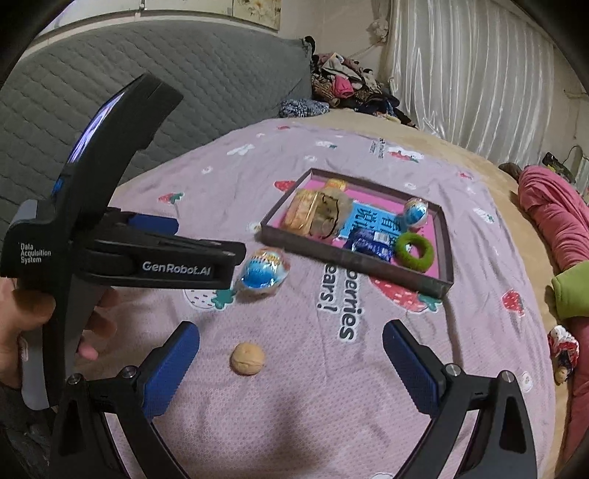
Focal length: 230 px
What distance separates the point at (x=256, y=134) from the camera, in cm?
Roughly 71.3 centimetres.

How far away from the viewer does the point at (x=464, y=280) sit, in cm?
Roughly 29.4 centimetres.

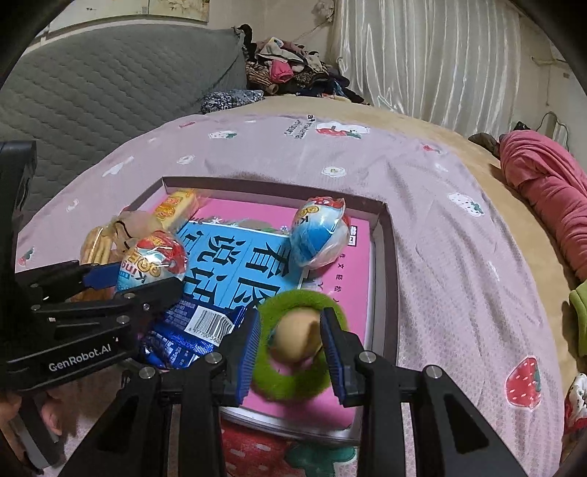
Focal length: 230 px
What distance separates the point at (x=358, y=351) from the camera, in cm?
Roughly 8.1 centimetres.

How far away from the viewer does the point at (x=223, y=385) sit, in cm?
Roughly 6.4 centimetres.

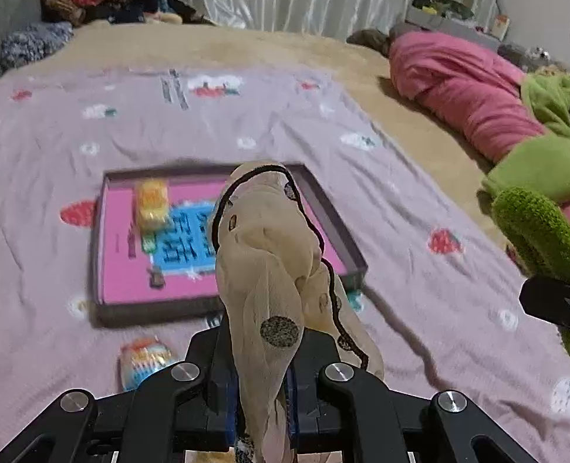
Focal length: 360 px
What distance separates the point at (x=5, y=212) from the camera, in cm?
Roughly 39.0 centimetres.

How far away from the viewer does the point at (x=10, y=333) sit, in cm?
Roughly 27.7 centimetres.

